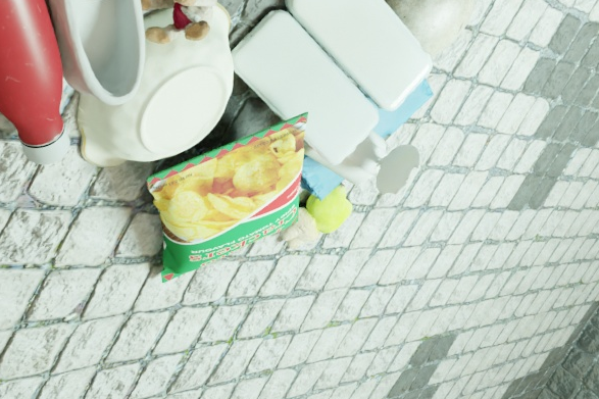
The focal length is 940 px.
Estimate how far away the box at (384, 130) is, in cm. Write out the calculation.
Edges: (302, 180), (433, 96)
Actual size ≈ 21.6 cm
Apparent size = √((433 − 302)² + (180 − 96)²) = 156 px
Distance from the camera = focal length × actual size ÷ apparent size = 940 × 21.6 ÷ 156 = 130.2 cm
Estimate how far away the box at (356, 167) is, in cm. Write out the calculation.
Edges: (308, 146), (410, 179)
Actual size ≈ 13.5 cm
Apparent size = √((410 − 308)² + (179 − 146)²) = 107 px
Distance from the camera = focal length × actual size ÷ apparent size = 940 × 13.5 ÷ 107 = 118.6 cm
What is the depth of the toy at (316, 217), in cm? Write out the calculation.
Edges: (281, 239), (347, 191)
Actual size ≈ 11.8 cm
Apparent size = √((347 − 281)² + (239 − 191)²) = 82 px
Distance from the camera = focal length × actual size ÷ apparent size = 940 × 11.8 ÷ 82 = 135.3 cm
